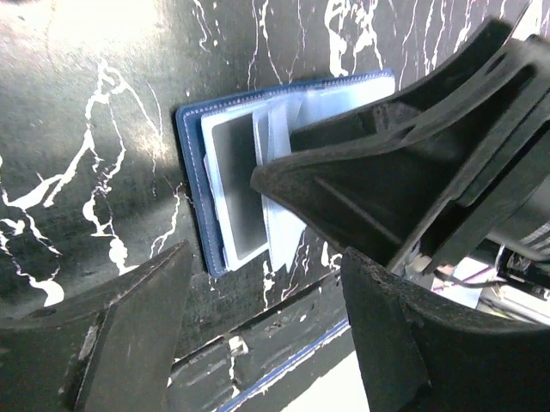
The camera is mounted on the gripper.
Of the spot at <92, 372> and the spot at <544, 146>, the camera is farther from the spot at <544, 146>.
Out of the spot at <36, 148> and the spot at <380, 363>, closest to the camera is the spot at <380, 363>.
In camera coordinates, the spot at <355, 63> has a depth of 24.1 centimeters.
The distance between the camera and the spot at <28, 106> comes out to 12.8 centimeters.
